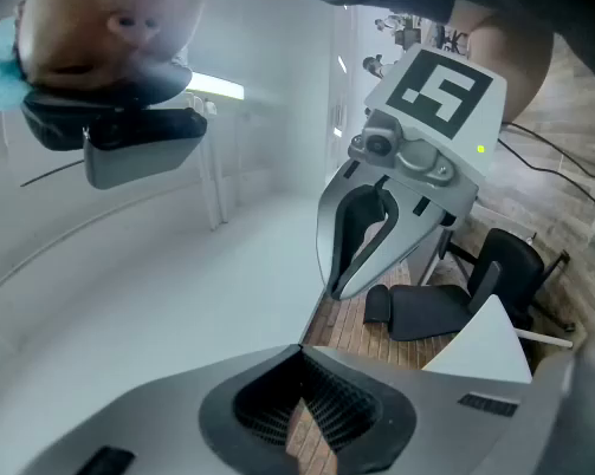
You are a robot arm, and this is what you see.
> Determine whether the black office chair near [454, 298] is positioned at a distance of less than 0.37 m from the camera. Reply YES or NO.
NO
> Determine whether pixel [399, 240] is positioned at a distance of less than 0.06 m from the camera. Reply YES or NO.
NO
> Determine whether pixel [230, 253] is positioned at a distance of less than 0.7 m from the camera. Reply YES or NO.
NO
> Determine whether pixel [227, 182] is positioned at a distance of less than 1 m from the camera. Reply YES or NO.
NO
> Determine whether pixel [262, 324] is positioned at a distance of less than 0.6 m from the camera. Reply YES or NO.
NO
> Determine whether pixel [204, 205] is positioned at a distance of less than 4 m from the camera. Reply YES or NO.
YES
